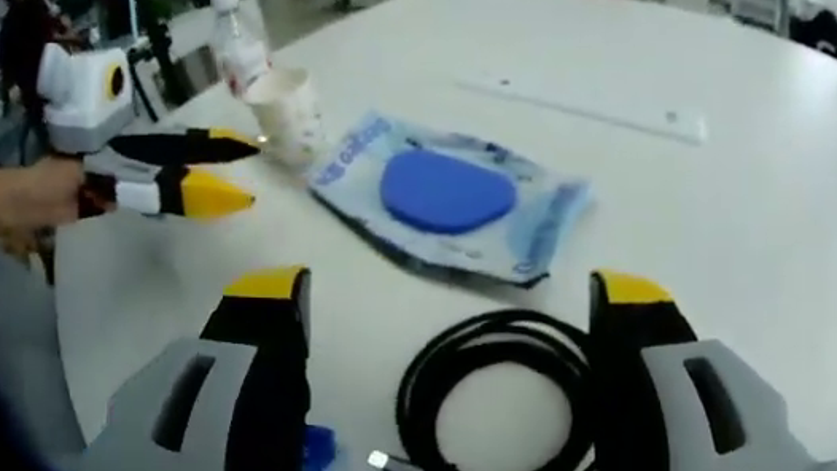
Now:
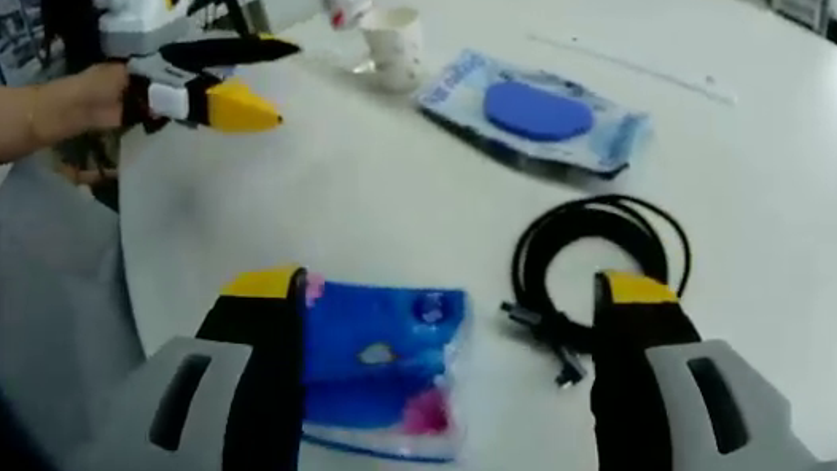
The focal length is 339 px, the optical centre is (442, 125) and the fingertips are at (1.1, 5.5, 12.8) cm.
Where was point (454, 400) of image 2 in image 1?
out of view
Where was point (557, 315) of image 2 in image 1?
[447, 467]
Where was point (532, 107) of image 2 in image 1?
[438, 186]
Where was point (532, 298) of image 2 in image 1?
[416, 444]
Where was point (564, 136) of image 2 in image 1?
[474, 224]
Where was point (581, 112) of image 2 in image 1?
[501, 187]
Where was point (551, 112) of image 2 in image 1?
[461, 191]
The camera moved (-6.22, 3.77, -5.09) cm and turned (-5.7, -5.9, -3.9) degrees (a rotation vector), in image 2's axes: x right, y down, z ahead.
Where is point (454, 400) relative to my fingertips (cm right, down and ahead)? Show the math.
Same point in image 1: out of view, so can't triangulate
Estimated depth ≈ 13.5 cm
Right of the camera ≈ 0.6 cm
Down from the camera ≈ 14.6 cm
Offset = (right, down, depth) - fingertips = (0.6, 14.6, 13.5) - (1.1, 5.5, 12.8) = (-0.5, 9.1, 0.7) cm
Between the fingers? no
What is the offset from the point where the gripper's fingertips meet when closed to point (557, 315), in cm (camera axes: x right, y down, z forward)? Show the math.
Same point in image 1: (447, 467)
Lens distortion: too large to triangulate
Estimated depth ≈ 15.3 cm
Right of the camera ≈ 6.2 cm
Down from the camera ≈ 10.2 cm
Offset = (right, down, depth) - fingertips = (6.2, 10.2, 15.3) - (1.1, 5.5, 12.8) = (5.1, 4.7, 2.5) cm
Between the fingers? no
